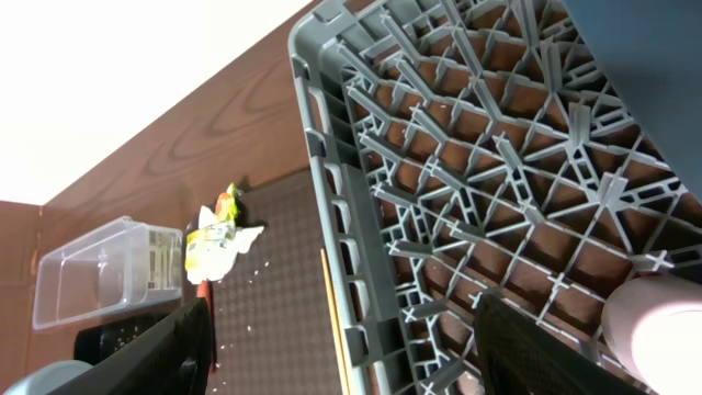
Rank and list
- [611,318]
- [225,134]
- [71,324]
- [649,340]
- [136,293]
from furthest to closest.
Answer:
[71,324] → [225,134] → [136,293] → [611,318] → [649,340]

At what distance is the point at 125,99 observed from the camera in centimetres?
65.6

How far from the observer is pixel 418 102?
39.9 centimetres

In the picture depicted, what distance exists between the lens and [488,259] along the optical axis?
12.94 inches

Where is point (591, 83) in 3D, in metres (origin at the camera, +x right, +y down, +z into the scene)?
(0.208, -0.095, 0.301)

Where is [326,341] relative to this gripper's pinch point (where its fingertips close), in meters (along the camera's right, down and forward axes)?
(-0.025, 0.134, 0.317)

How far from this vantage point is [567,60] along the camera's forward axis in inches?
12.26

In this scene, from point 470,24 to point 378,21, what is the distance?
100 mm

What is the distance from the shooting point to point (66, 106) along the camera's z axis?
647mm

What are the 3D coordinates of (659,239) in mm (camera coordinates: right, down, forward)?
(232, 33, 262)

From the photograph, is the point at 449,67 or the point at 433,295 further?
the point at 449,67

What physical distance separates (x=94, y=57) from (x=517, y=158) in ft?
2.062

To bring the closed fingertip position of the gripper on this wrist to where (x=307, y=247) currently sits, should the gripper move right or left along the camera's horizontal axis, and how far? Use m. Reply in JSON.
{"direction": "left", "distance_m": 0.050}

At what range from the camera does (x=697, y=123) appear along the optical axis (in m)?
0.132

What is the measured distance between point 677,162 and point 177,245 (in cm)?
60.5

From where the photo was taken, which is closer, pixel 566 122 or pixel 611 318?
pixel 611 318

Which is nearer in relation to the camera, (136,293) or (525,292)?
(525,292)

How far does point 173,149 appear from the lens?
0.665 m

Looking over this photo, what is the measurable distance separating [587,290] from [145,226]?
563 millimetres

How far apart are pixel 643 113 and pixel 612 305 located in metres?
0.172

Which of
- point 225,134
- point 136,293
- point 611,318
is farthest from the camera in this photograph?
point 225,134

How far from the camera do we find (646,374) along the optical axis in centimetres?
18.4

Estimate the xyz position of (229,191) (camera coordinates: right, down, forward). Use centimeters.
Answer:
(-17.1, -0.6, 51.7)

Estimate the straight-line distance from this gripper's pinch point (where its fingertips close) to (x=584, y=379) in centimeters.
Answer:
5.4

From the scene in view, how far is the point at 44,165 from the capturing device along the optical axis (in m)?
0.807

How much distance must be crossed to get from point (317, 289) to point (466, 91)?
0.912 feet

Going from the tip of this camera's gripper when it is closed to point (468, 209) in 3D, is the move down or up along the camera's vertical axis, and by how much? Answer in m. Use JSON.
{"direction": "up", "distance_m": 0.022}
